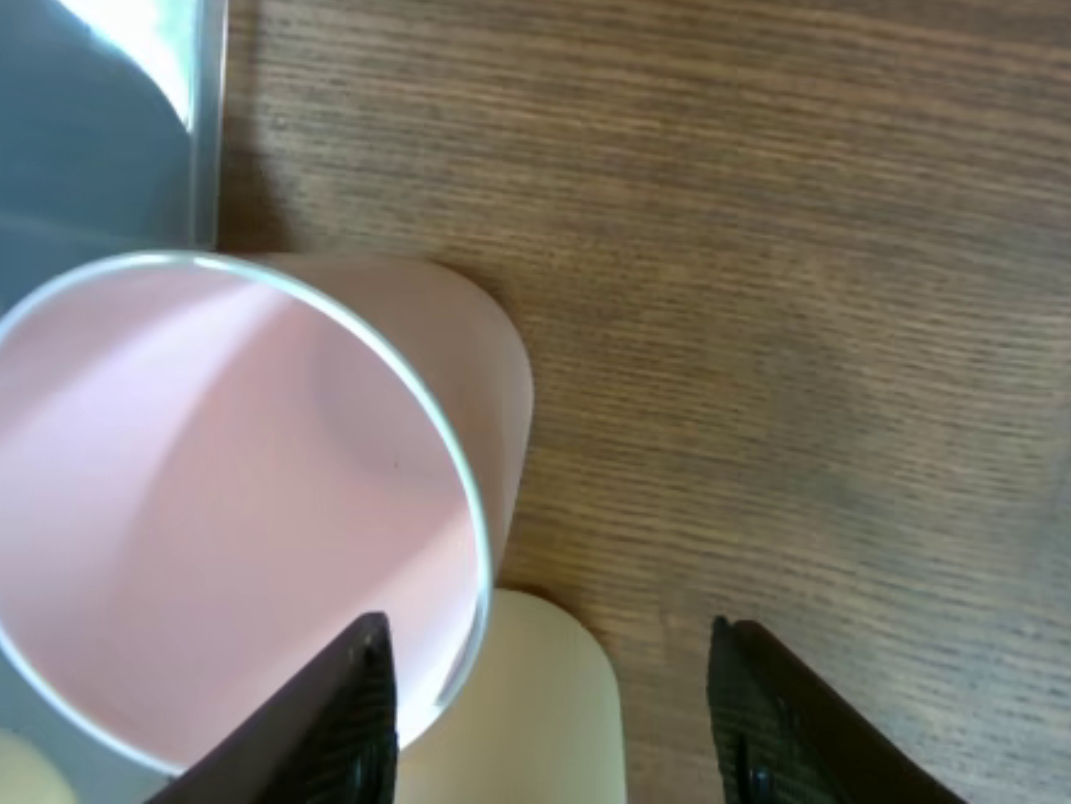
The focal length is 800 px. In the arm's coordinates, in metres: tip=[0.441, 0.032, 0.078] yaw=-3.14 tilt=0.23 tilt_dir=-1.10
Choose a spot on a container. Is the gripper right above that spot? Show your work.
Container: pixel (11, 40)
Going straight down, the gripper lands at: (615, 429)
Error right in the image: about -0.137 m
Error up in the image: about 0.085 m
Image right, in the arm's axes = (cos(yaw), sin(yaw)) = (cos(-3.14), sin(-3.14)) = (-1.000, -0.002)
Image up, in the arm's axes = (-sin(yaw), cos(yaw)) = (0.002, -1.000)
Move = error right * image right + error up * image up = -0.137 * (-1.000, -0.002) + 0.085 * (0.002, -1.000) = (0.137, -0.085) m
Goal = tip + move = (0.441, 0.032) + (0.137, -0.085) = (0.578, -0.053) m
Distance to move = sqrt(0.137^2 + (-0.085)^2) = 0.161 m
Lined up (within 0.02 m)? 0.161 >= 0.02, so no
